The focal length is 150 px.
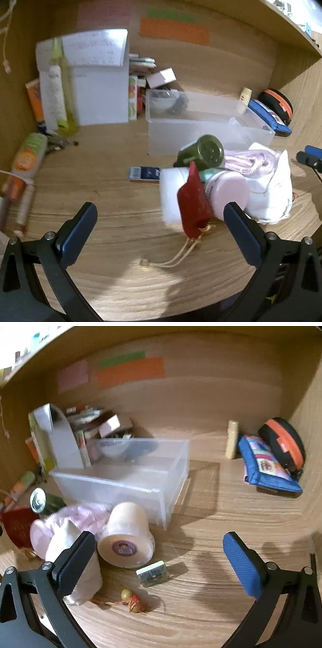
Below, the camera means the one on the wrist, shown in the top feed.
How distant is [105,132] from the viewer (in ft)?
1.016

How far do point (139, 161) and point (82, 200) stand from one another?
11.7cm

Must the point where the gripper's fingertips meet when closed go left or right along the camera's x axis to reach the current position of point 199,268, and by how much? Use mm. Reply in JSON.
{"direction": "right", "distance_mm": 45}

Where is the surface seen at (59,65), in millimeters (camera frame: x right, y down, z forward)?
(-187, -176, 192)

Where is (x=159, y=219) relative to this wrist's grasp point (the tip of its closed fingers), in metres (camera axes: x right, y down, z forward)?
(-0.001, 0.039, 0.051)

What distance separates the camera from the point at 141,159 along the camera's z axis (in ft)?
0.857

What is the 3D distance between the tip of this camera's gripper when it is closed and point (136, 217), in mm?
68

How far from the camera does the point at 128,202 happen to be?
0.639 ft

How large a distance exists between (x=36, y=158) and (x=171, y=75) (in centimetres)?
35.7

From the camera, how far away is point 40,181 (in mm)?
193

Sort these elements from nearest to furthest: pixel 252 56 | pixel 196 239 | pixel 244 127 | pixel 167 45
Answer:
pixel 196 239, pixel 244 127, pixel 167 45, pixel 252 56

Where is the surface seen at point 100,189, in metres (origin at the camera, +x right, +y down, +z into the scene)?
(-0.087, 0.041, 0.204)

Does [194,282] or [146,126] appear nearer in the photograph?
[194,282]

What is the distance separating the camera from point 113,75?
10.63 inches

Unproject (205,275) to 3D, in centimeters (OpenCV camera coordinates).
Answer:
(4.9, 12.7, 12.8)

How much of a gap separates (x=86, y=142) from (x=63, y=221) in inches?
6.67

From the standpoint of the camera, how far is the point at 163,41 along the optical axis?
13.04 inches

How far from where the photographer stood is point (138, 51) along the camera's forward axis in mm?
339

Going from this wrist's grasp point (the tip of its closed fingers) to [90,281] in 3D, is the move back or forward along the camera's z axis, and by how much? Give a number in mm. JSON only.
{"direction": "back", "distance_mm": 21}

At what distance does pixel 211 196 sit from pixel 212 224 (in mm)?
57

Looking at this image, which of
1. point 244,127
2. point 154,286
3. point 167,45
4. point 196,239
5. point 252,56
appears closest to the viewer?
point 154,286

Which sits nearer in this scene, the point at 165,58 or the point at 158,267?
the point at 158,267

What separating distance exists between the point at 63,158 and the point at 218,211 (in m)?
0.263

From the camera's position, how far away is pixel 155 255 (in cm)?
14.6

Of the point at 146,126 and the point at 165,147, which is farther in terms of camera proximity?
the point at 146,126

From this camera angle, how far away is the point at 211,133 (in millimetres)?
247

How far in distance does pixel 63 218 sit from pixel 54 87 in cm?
23.6
